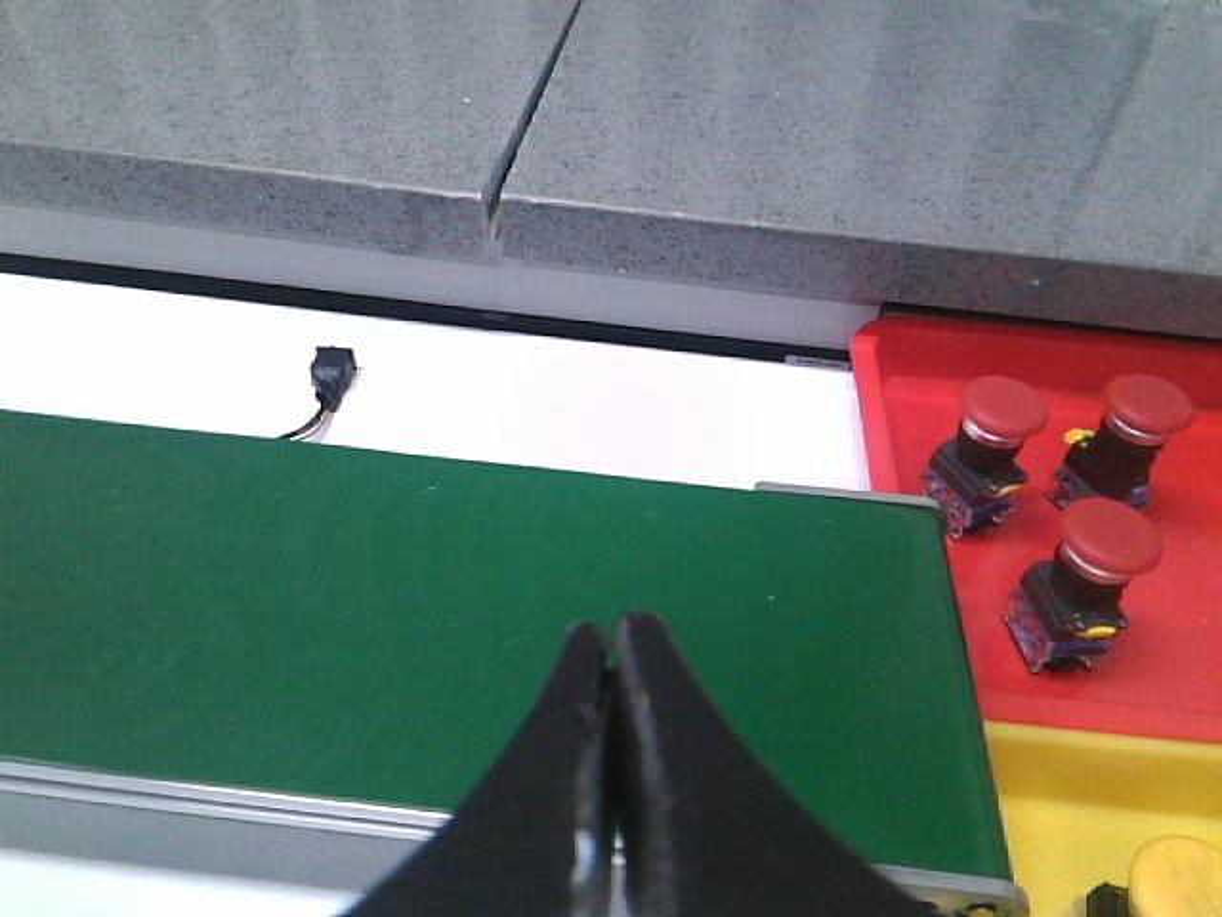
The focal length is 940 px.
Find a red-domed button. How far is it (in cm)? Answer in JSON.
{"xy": [1003, 405], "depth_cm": 42.2}
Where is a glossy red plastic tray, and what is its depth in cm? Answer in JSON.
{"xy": [1156, 686], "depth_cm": 40.9}
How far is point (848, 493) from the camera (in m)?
0.390
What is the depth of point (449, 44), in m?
0.633
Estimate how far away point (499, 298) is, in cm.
56.3
